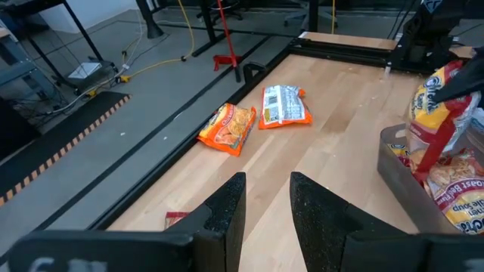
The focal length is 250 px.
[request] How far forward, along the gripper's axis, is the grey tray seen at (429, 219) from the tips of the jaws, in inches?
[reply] The grey tray seen at (429, 219): 7.0 in.
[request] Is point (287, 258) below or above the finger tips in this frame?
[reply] In the frame, point (287, 258) is below the finger tips.
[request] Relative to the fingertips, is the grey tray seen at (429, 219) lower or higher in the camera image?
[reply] In the camera image, the grey tray seen at (429, 219) appears lower than the fingertips.
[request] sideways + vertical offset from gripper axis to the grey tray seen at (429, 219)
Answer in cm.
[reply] Move 24.3 cm right and 16.2 cm down.
